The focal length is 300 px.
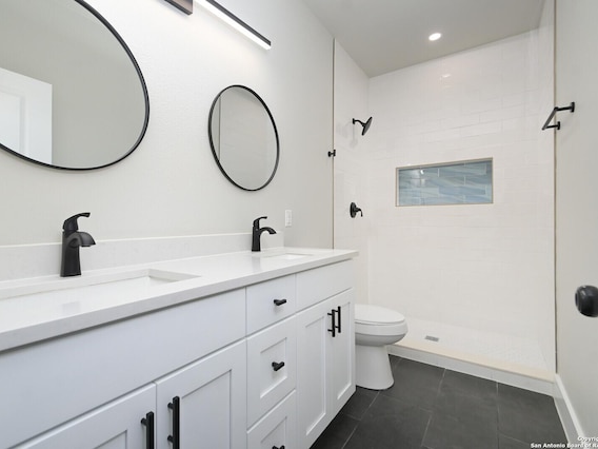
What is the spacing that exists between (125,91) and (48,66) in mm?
237

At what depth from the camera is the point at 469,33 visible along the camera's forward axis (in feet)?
8.16

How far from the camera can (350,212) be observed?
2.77 meters

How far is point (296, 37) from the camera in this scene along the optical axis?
2029 mm

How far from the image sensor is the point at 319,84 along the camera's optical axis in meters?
2.29

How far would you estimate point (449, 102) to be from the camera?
2821mm

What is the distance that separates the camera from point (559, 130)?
1792 mm

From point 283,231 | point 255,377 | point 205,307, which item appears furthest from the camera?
point 283,231

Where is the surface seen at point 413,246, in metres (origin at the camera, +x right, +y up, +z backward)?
(1.13, -0.22, -3.00)

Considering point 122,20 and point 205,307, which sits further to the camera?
point 122,20

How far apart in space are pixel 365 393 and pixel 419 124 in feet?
7.94

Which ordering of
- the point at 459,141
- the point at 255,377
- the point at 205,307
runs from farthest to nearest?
the point at 459,141 → the point at 255,377 → the point at 205,307

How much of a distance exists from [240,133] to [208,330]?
1143mm

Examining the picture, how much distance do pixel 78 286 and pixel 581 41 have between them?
85.9 inches

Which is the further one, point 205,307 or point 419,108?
point 419,108

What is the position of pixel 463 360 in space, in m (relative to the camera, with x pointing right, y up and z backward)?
(1.14, -0.95, -2.12)

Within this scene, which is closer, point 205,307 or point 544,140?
point 205,307

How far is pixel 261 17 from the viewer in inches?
67.9

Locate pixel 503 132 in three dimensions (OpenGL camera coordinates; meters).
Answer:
(1.74, 0.78, -2.61)

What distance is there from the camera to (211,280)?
82 cm

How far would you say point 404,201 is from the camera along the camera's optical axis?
3063 millimetres

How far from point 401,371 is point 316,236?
1.13 meters

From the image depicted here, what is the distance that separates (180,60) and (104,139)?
52 centimetres
